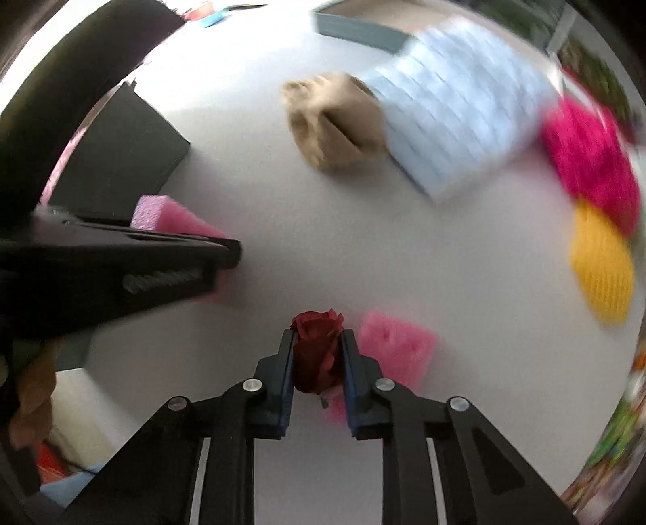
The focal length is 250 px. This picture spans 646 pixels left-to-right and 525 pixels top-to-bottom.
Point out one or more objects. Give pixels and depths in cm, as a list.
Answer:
- pink block (396, 347): 12.8 cm

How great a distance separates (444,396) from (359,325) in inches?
2.83

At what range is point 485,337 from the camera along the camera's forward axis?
12.5cm

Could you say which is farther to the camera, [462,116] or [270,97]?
[270,97]

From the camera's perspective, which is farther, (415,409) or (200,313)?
(200,313)

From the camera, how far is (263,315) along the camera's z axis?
0.145 metres

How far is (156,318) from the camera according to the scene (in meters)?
0.153

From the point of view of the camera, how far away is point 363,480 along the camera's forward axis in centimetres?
12.2

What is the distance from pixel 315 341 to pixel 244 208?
0.100 m

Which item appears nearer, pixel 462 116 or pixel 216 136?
pixel 462 116

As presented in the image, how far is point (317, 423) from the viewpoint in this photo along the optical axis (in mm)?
133

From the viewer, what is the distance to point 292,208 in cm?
15.1

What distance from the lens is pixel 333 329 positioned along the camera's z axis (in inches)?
4.36

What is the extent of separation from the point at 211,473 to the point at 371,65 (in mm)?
277

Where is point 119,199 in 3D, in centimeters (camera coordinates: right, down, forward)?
(-15.0, -5.8, 13.7)

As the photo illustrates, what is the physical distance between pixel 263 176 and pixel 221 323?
101 mm

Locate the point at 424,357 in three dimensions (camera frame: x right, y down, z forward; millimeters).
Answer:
(61, 46, 126)

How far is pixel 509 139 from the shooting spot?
0.359 ft
